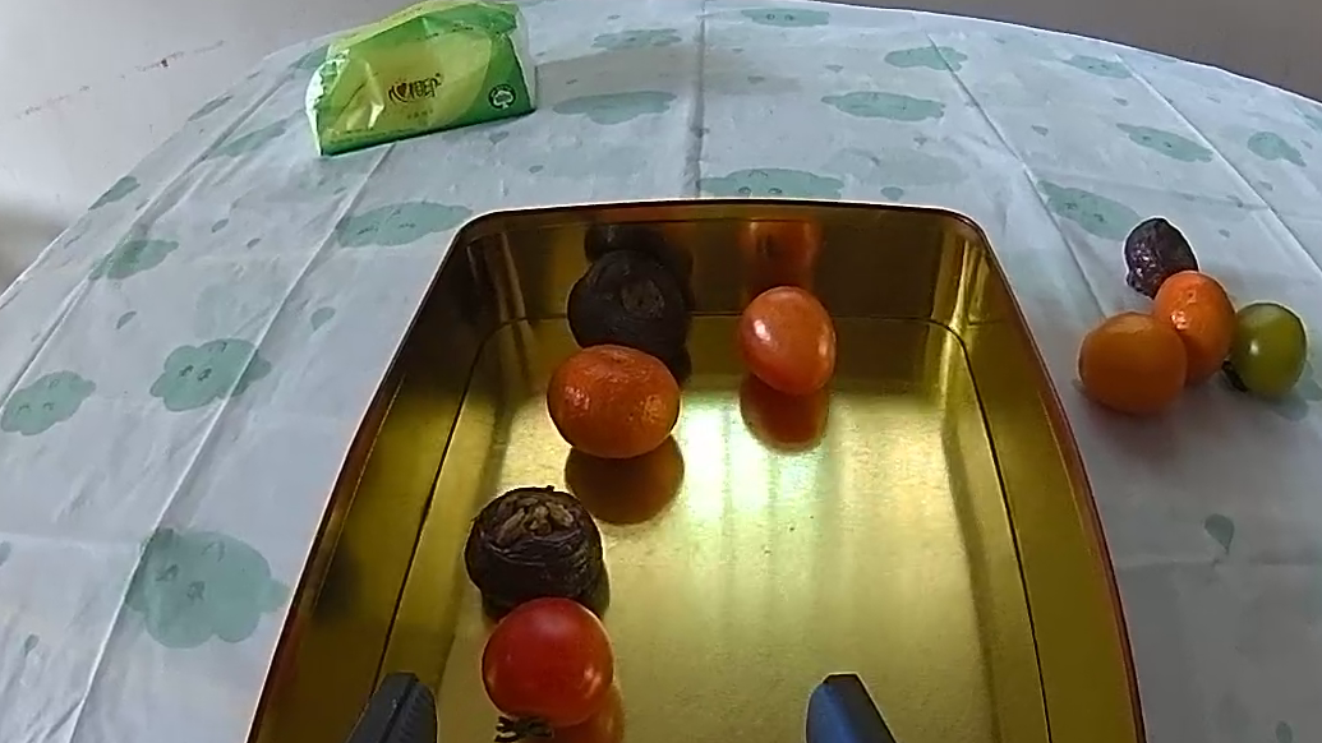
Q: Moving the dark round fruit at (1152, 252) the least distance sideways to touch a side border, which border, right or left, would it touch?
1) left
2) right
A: 2)
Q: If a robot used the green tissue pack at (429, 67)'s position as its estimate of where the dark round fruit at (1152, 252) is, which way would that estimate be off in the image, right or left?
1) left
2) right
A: 1)
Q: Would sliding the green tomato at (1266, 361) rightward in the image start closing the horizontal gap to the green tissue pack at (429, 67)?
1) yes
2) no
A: 2)
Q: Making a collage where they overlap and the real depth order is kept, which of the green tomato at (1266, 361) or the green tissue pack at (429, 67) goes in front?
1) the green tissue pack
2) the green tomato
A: 2)
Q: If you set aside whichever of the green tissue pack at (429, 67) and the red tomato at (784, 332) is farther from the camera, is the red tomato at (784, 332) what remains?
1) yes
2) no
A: 1)
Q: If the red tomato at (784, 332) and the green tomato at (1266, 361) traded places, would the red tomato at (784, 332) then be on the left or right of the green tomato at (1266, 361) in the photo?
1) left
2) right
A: 2)
